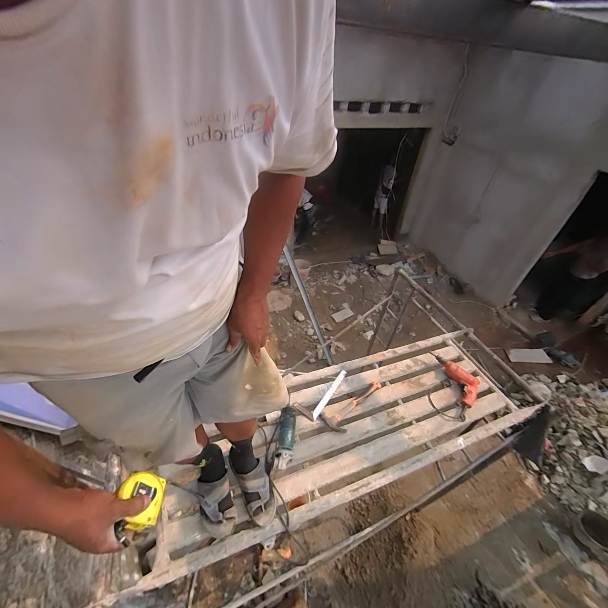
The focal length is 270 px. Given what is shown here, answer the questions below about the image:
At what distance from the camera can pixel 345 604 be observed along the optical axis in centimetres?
186.7

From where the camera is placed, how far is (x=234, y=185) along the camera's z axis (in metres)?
0.234

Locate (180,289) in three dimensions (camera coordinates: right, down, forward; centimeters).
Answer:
(-12.6, -1.5, 27.5)

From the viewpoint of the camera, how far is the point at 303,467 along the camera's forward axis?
100.5 centimetres

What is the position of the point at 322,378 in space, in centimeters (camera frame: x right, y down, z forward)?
(8.8, 35.4, 128.5)

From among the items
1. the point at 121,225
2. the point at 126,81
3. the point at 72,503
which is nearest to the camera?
the point at 126,81

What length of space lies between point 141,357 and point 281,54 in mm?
321

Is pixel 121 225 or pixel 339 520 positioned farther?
pixel 339 520

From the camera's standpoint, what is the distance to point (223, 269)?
315mm

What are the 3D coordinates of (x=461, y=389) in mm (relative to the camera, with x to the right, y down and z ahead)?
(725, 393, 1246)

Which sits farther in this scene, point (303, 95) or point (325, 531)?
point (325, 531)

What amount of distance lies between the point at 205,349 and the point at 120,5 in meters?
0.435

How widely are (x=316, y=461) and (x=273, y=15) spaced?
114.9 cm

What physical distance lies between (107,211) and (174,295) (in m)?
0.116

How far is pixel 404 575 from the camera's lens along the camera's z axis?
71.73 inches

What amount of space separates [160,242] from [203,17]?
0.452ft

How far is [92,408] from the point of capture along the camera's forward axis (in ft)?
1.410

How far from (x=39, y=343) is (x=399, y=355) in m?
1.394

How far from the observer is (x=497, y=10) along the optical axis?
2.696 feet

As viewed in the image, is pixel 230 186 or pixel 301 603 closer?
pixel 230 186

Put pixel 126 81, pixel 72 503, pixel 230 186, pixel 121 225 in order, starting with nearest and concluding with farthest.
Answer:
pixel 126 81, pixel 121 225, pixel 230 186, pixel 72 503

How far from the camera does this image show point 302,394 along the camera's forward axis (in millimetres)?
1197

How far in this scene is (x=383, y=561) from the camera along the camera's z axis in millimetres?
1911
